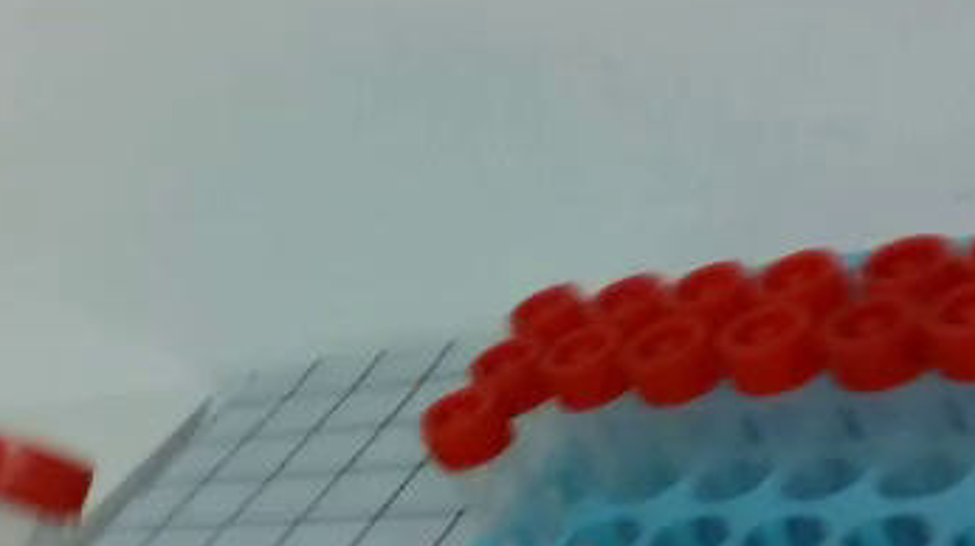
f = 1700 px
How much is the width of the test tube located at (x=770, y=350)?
2.2 cm
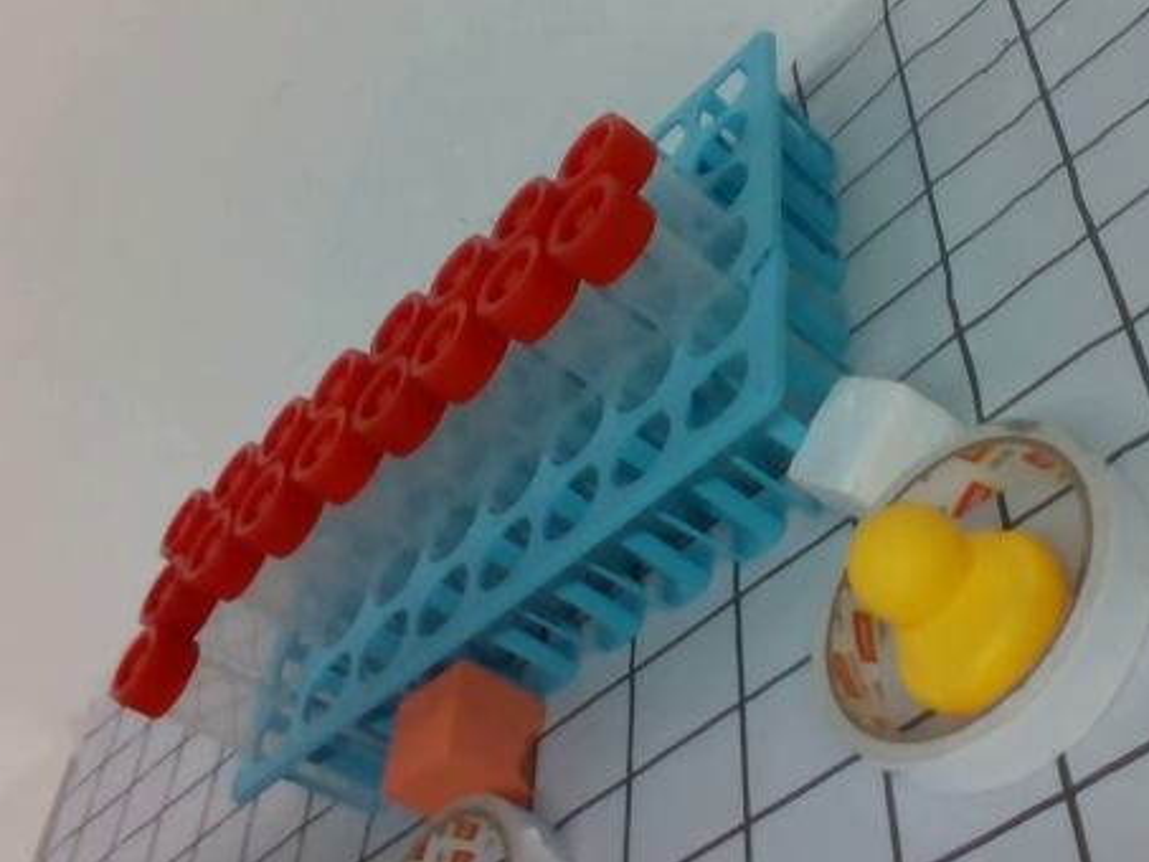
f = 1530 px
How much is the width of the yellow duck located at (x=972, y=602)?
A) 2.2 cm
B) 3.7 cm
B)
